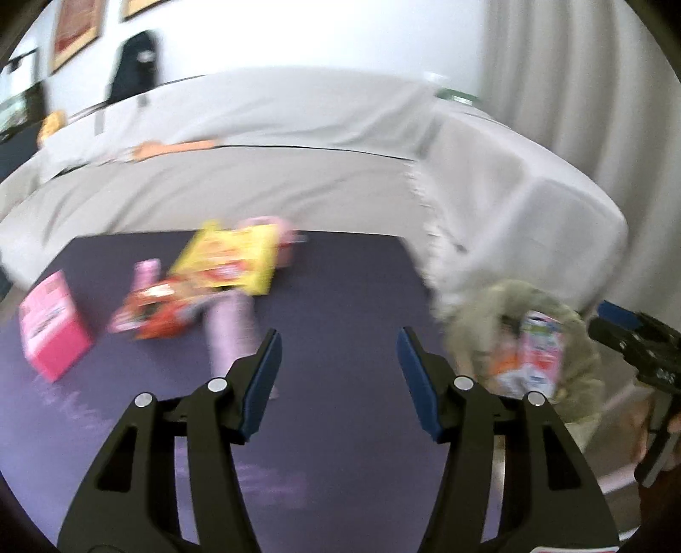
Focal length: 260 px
Input: Roughly how far is the spot at 429,159 from the spot at 469,398 in the actual scene?
Output: About 0.722 m.
Input: Roughly how far is the spot at 336,126 from the spot at 274,124 in the actual scene?
Output: About 0.206 m.
Input: Roughly how far is the spot at 489,281 from the spot at 228,406 in the actual scene?
Output: About 0.343 m.
Input: Looking at this photo, what's the depth of the spot at 228,406?
Output: About 0.066 m.
